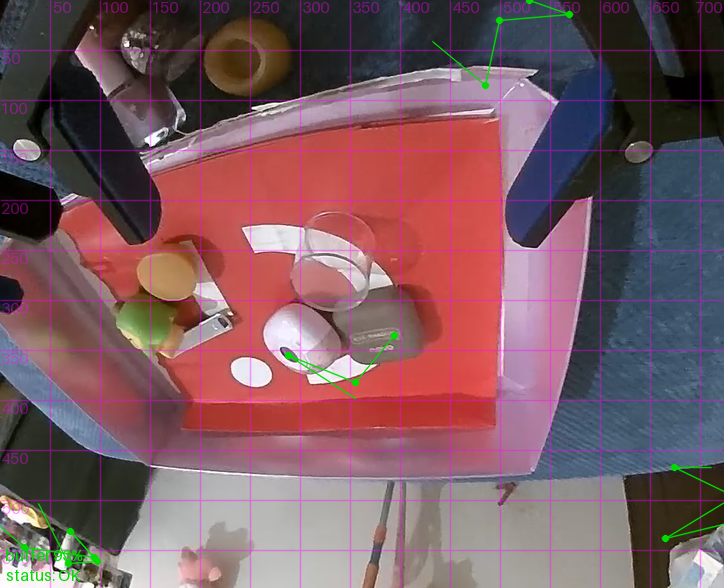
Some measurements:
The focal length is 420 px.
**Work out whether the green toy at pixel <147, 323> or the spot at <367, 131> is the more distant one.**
green toy at pixel <147, 323>

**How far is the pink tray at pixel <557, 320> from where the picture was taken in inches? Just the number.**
6.9

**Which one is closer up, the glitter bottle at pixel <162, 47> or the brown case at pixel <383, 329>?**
glitter bottle

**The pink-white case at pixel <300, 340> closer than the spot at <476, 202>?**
No

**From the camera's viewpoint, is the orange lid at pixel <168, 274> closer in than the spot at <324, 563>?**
Yes

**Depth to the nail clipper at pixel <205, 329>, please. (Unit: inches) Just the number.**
10.6

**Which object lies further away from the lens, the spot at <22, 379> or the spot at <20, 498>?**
spot at <20, 498>

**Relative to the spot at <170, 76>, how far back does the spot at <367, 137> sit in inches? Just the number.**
1.3

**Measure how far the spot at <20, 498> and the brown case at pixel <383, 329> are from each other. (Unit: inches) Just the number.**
51.1

